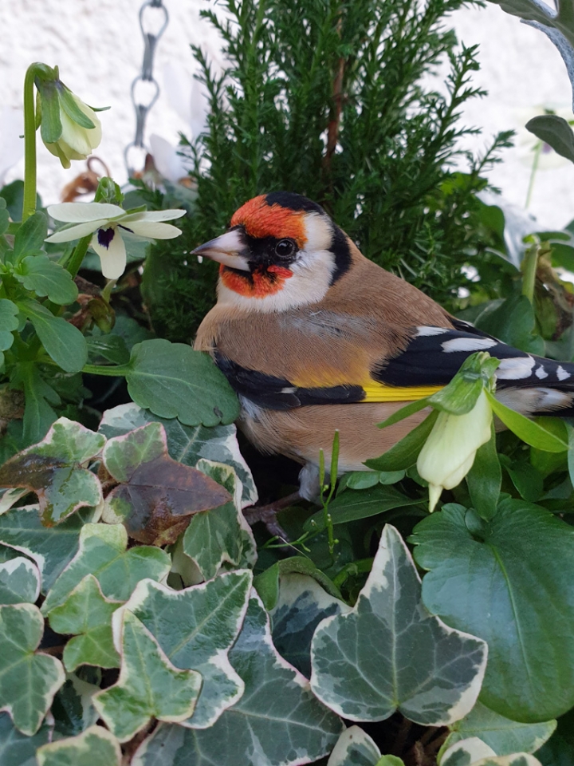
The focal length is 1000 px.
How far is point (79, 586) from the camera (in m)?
0.227
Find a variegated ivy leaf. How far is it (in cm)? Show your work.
Location: (394, 650)
Edge pixels: (359, 594), (445, 724)
Apparent size = sqrt((445 - 359)^2 + (724 - 594)^2) = 156 px
True size ≈ 3.6 cm
Depth = focal length * true size / apparent size = 1000 * 3.6 / 156 = 23.1 cm
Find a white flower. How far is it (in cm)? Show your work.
Location: (111, 229)
Edge pixels: (49, 237), (179, 232)
Apparent size = sqrt((179 - 49)^2 + (237 - 232)^2) = 130 px
True size ≈ 3.4 cm
Depth = focal length * true size / apparent size = 1000 * 3.4 / 130 = 26.2 cm
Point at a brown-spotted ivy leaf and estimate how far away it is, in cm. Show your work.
Location: (155, 487)
Edge pixels: (110, 439), (188, 522)
Apparent size = sqrt((188 - 110)^2 + (522 - 439)^2) = 114 px
True size ≈ 2.8 cm
Depth = focal length * true size / apparent size = 1000 * 2.8 / 114 = 24.6 cm
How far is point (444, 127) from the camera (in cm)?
32.2
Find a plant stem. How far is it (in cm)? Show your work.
Location: (29, 144)
Edge pixels: (29, 217), (30, 64)
Apparent size = sqrt((30 - 29)^2 + (217 - 64)^2) = 153 px
True size ≈ 4.1 cm
Depth = focal length * true size / apparent size = 1000 * 4.1 / 153 = 26.8 cm
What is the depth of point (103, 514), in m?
0.246
